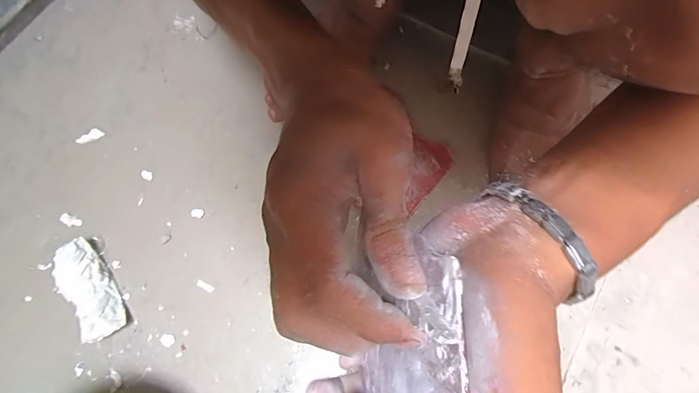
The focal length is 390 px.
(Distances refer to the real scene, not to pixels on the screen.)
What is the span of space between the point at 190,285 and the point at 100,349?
105 millimetres

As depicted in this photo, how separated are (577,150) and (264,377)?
1.133 feet

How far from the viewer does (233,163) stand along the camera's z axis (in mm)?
459

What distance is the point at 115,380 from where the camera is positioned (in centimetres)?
39.8

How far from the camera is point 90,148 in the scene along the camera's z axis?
47.5cm

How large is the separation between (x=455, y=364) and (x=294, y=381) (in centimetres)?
28.9

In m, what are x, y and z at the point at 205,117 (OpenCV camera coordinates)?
(-0.175, -0.097, 0.480)

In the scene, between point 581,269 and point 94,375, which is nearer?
point 581,269

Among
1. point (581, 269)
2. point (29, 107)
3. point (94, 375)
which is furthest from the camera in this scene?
point (29, 107)

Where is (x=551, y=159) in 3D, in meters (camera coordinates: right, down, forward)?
(0.101, -0.019, 0.190)

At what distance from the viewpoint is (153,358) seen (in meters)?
0.403

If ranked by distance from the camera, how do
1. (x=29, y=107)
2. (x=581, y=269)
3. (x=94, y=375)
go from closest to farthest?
(x=581, y=269)
(x=94, y=375)
(x=29, y=107)

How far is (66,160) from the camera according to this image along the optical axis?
469mm

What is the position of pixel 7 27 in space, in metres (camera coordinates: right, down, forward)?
(-0.453, -0.225, 0.527)

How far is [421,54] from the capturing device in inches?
19.79

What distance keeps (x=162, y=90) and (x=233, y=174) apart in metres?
0.153

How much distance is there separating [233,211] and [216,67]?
19.3 cm

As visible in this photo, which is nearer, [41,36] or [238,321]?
[238,321]

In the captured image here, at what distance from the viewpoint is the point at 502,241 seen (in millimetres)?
151

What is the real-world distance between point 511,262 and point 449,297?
0.027 m

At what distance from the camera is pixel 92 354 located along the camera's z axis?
40.9 cm

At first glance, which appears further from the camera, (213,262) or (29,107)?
(29,107)

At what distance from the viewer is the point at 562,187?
17.1 centimetres
